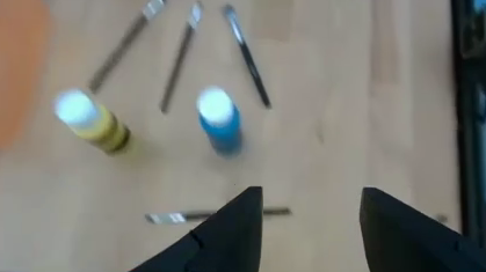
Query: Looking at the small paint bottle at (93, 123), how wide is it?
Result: ~31 mm
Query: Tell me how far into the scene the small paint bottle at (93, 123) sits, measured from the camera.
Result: ~305 mm
